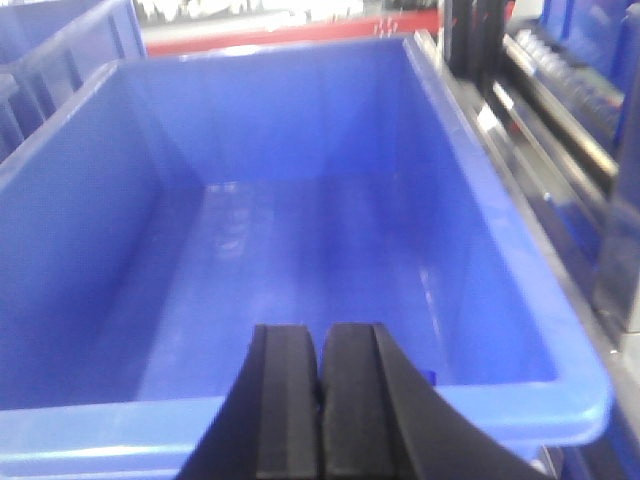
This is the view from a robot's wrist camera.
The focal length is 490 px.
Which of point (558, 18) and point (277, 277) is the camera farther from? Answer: point (558, 18)
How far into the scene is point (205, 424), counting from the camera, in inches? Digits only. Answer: 7.6
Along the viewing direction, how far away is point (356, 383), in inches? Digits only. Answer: 3.6
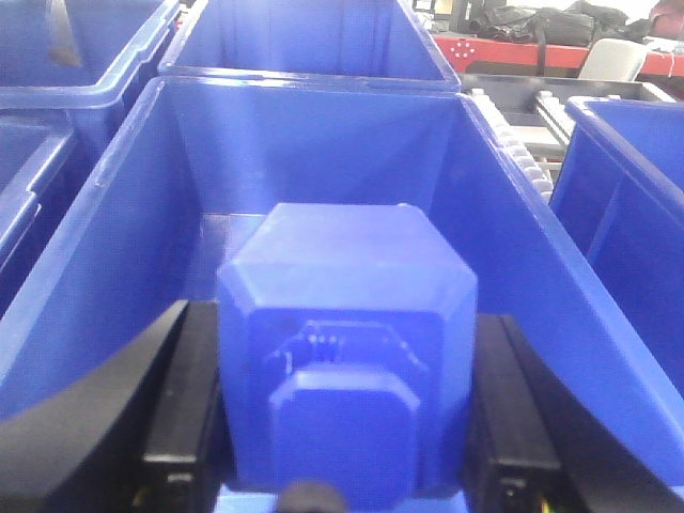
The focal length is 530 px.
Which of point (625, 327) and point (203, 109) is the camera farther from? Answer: point (203, 109)
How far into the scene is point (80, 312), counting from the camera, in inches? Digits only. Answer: 13.5
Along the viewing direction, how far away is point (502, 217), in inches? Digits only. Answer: 18.0
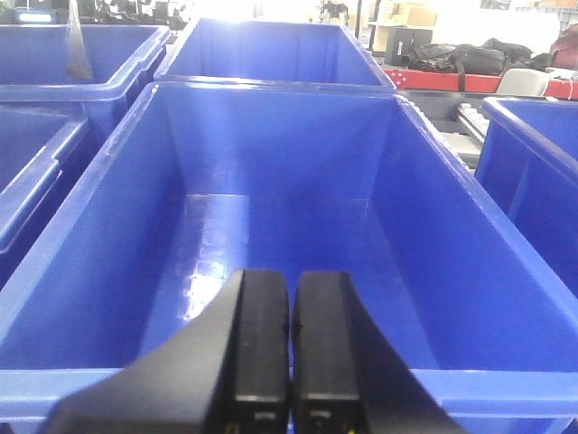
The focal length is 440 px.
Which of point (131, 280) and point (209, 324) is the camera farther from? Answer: point (131, 280)
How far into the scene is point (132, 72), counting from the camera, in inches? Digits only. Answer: 22.0
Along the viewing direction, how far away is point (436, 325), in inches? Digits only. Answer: 17.4
